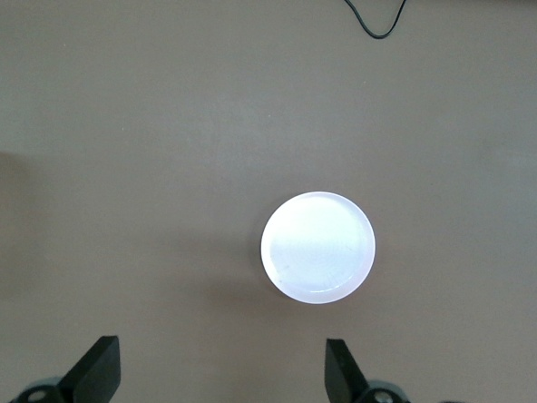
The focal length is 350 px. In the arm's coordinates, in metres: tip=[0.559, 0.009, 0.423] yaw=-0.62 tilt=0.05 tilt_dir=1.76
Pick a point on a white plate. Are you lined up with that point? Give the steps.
White plate: at (317, 242)
Going straight down, the gripper lands at: (249, 233)
Error right in the picture ≈ 0.114 m
Error up in the picture ≈ -0.015 m
Picture right, in the arm's axes = (cos(yaw), sin(yaw)) = (cos(-0.62), sin(-0.62)) = (0.814, -0.581)
Picture up, in the arm's axes = (-sin(yaw), cos(yaw)) = (0.581, 0.814)
Move = error right × picture right + error up × picture up = 0.114 × (0.814, -0.581) + (-0.015) × (0.581, 0.814) = (0.084, -0.078) m
Target = tip + move = (0.559, 0.009) + (0.084, -0.078) = (0.643, -0.069) m
Length of the move = √(0.084² + (-0.078)²) = 0.115 m
Lined up (within 0.02 m)? 0.115 ≥ 0.02, so no
